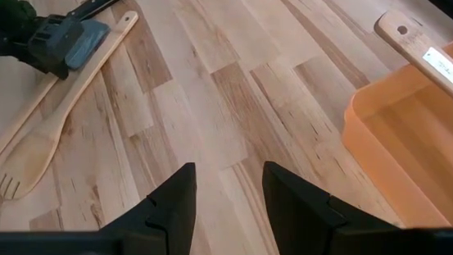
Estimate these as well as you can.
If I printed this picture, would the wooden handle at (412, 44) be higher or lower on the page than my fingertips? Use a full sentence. The wooden handle at (412, 44) is higher in the picture.
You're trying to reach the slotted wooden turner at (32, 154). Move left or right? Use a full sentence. The slotted wooden turner at (32, 154) lies to the gripper's left.
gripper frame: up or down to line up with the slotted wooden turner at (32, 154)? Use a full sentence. To aim directly at the slotted wooden turner at (32, 154), the end effector must shift, in its own frame, down.
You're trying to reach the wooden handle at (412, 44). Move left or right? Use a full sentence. The wooden handle at (412, 44) lies to the gripper's right.
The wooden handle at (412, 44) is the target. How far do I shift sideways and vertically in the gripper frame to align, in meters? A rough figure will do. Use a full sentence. Aligning the claw with the wooden handle at (412, 44) in the gripper frame takes 0.15 m right and 0.04 m up.
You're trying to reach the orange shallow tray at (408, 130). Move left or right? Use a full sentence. The orange shallow tray at (408, 130) lies to the gripper's right.
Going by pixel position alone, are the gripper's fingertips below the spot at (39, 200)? No.
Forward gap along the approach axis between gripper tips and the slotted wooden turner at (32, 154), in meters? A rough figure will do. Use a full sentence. The forward distance from the fingertips along the approach axis to the slotted wooden turner at (32, 154) is 0.20 m.
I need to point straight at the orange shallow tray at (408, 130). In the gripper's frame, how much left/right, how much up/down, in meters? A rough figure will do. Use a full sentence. The alignment correction needed for the orange shallow tray at (408, 130) in gripper coordinates is 0.19 m right and 0.04 m down.
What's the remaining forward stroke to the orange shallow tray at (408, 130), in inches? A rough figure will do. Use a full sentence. The approach depth from the fingertips to the orange shallow tray at (408, 130) is about 6 in.
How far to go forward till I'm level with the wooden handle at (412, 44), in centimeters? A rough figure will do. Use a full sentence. Depth-wise, along the approach, the wooden handle at (412, 44) lies in front of the fingers by 13 cm.
